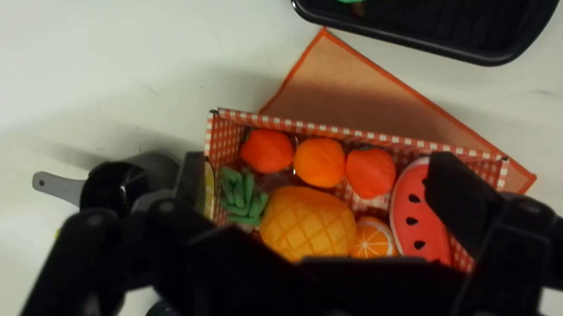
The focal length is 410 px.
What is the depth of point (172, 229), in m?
0.11
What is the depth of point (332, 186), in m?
0.44
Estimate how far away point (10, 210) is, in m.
0.59
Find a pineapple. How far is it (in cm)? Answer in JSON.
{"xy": [307, 223], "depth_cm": 40.4}
